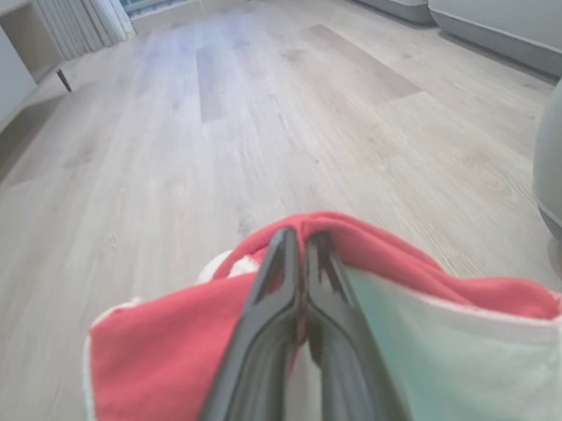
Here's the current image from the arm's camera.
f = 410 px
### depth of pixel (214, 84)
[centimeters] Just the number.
182.2

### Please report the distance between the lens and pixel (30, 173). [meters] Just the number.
1.546

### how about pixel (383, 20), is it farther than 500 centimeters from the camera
No.

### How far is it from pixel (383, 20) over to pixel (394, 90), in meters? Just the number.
0.857

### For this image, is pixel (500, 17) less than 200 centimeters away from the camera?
Yes.

